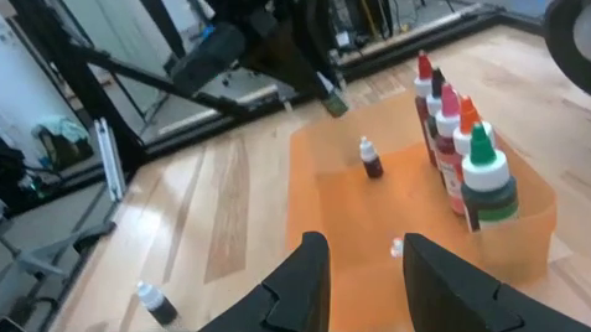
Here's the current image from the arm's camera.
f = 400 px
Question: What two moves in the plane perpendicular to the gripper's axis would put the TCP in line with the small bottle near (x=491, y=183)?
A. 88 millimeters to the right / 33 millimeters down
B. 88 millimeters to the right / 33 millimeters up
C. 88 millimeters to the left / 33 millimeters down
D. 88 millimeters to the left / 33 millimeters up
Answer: A

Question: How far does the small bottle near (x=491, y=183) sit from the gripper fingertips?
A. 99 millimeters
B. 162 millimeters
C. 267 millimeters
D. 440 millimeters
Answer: B

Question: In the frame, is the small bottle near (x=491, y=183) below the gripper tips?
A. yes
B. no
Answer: B

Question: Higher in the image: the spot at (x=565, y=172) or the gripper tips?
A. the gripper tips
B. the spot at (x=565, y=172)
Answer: B

